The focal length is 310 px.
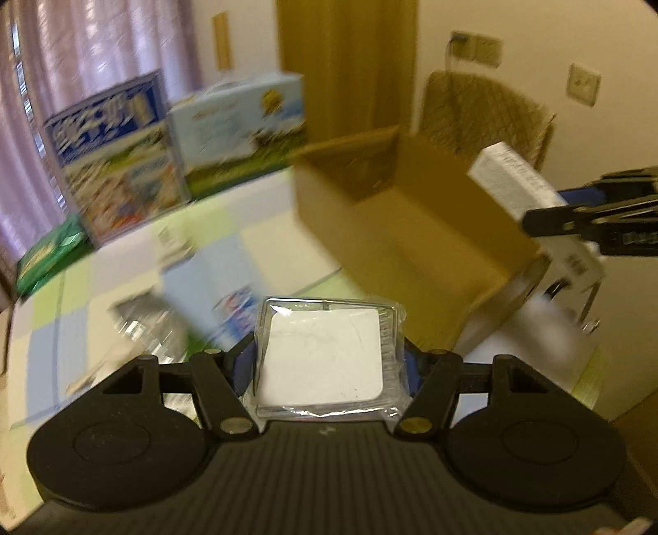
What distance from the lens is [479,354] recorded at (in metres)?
0.322

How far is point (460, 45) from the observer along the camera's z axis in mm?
682

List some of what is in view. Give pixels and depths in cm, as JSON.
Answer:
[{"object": "open cardboard box", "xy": [411, 231], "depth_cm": 49.2}, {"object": "table", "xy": [123, 264], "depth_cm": 45.6}]

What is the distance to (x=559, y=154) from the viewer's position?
24.13 inches

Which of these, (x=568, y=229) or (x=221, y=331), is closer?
(x=568, y=229)

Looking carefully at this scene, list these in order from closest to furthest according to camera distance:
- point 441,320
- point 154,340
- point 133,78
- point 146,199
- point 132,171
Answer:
point 441,320 → point 154,340 → point 133,78 → point 132,171 → point 146,199

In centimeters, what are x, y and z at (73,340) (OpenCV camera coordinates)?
(-38.7, 11.7, 34.0)

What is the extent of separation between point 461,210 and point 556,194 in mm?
290

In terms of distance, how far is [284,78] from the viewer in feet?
1.758

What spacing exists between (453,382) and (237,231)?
0.478m

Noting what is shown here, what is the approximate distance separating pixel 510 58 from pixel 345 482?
3.097 ft

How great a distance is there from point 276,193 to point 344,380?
0.510 meters

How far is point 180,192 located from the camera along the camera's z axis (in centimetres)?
54.4

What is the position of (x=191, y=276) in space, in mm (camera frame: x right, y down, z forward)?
(-204, 20, 433)

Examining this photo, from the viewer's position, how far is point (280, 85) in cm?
52.6

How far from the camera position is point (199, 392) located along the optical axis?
0.237ft

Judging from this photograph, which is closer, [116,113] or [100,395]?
[100,395]

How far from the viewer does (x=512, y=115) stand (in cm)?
62.8
